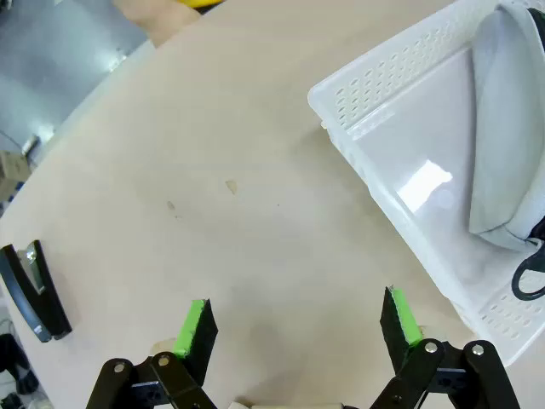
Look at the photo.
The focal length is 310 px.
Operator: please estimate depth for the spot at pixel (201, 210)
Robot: ~26.1 cm
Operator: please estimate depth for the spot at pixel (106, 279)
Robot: ~27.2 cm
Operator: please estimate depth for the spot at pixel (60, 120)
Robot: ~132.9 cm
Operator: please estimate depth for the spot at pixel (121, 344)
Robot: ~26.4 cm
